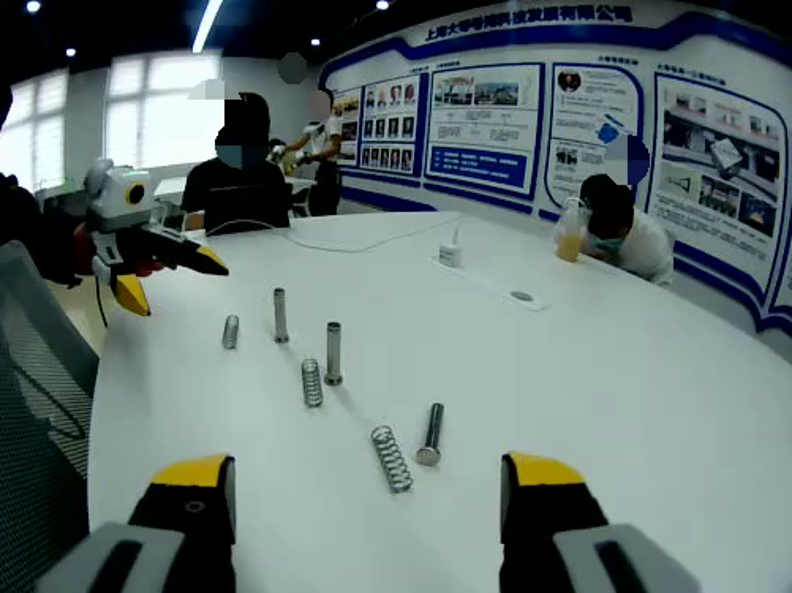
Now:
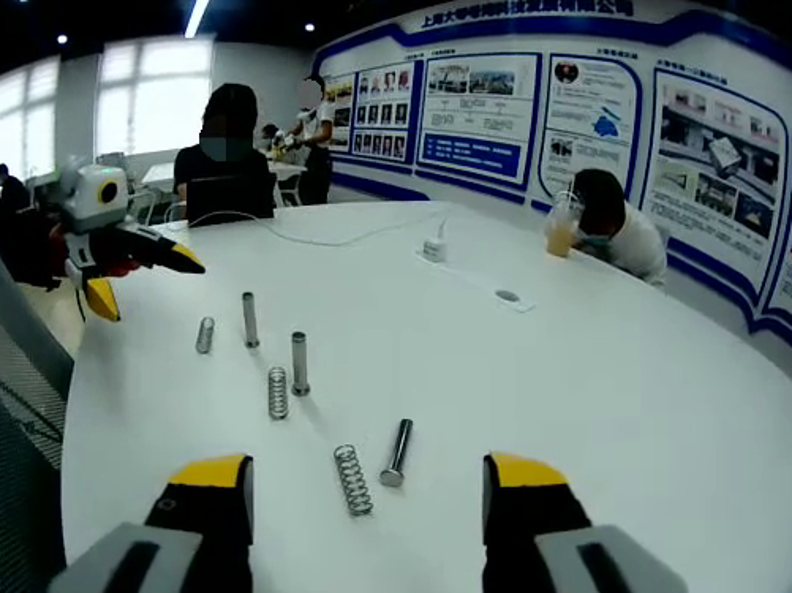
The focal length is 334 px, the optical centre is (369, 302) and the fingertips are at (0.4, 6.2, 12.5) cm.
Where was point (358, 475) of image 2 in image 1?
[396, 453]
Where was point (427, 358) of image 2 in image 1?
[451, 351]
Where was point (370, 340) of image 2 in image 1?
[396, 336]
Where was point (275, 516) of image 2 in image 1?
[308, 499]
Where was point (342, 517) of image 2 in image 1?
[381, 496]
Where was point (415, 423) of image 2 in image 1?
[445, 407]
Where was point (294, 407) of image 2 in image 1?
[328, 395]
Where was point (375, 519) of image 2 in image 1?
[413, 497]
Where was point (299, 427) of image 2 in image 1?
[334, 414]
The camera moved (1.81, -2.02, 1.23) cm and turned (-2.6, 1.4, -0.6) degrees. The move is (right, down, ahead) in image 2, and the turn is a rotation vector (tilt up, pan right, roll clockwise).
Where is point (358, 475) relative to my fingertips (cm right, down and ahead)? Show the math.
In image 1: (396, 453)
Lens distortion: too large to triangulate
Depth ≈ 20.6 cm
Right of the camera ≈ -0.8 cm
Down from the camera ≈ 11.8 cm
Offset = (right, down, depth) - fingertips = (-0.8, 11.8, 20.6) - (0.4, 6.2, 12.5) = (-1.2, 5.6, 8.1) cm
Between the fingers? no
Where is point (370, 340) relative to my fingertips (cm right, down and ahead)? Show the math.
In image 1: (396, 336)
Lens distortion: small
Without the rotation = (396, 336) rotated by (2.6, -1.4, 0.6) degrees = (387, 321)
Shift in y = 321 - 340 = -19 px
Pixels from centre = 321 - 302 = 19 px
Depth = (focal length × move down - pixels from centre × move ahead) / shift = (334 × (-2.02) - 19 × 1.23) / (-19) = (-674.68 - 23.37) / (-19) = -698.05 / (-19) = 36.7 cm
Right of the camera = (x - centre x) × depth / focal length = (370 - 369) × 36.7 / 334 = 0.1 cm
Down from the camera = (y - centre y) × depth / focal length = (340 - 302) × 36.7 / 334 = 4.2 cm
Offset = (right, down, depth) - fingertips = (0.1, 4.2, 36.7) - (0.4, 6.2, 12.5) = (-0.3, -2.0, 24.2) cm
Between the fingers? no
